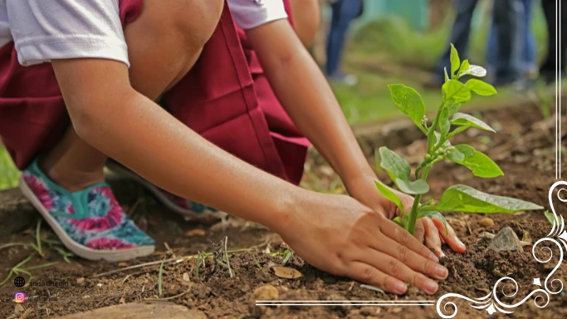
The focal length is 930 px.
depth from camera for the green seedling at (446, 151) approximately 37.1 in
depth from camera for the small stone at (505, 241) approximately 39.7 in
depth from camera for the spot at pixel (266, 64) approximately 49.4 in
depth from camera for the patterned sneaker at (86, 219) approximately 49.6 in
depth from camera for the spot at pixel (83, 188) approximately 50.3 in
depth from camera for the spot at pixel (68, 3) approximately 38.3 in
